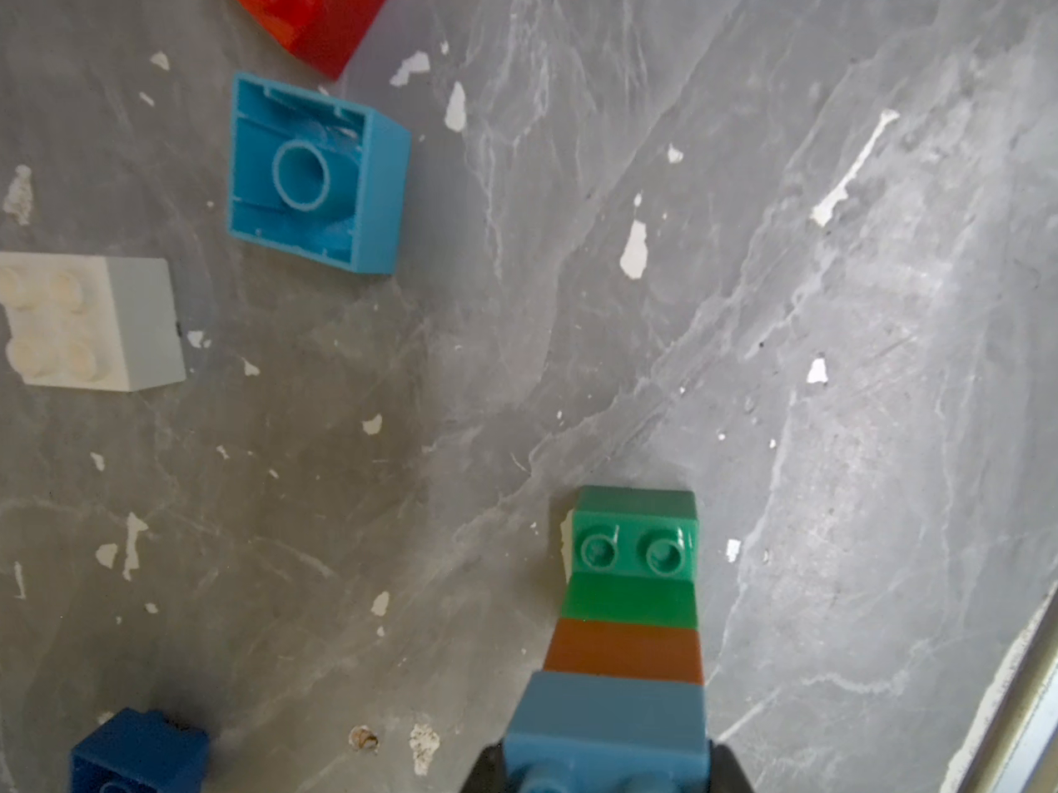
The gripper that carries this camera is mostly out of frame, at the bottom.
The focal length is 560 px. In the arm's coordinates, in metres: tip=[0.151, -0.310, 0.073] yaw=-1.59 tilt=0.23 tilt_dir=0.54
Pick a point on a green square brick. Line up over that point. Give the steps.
Green square brick: at (635, 528)
Going straight down, the gripper lands at: (593, 779)
Gap right in the image ≈ 0.005 m
Gap up in the image ≈ 0.026 m
Image right, in the arm's axes = (cos(yaw), sin(yaw)) = (cos(-1.59), sin(-1.59)) = (-0.019, -1.000)
Image up, in the arm's axes = (-sin(yaw), cos(yaw)) = (1.000, -0.019)
Move = gap right × image right + gap up × image up = 0.005 × (-0.019, -1.000) + 0.026 × (1.000, -0.019) = (0.026, -0.005) m
Target = tip + move = (0.151, -0.310) + (0.026, -0.005) = (0.177, -0.315) m
Distance to move = √(0.026² + (-0.005)²) = 0.026 m
Lined up before the move (within 0.02 m)? 0.026 ≥ 0.02, so no
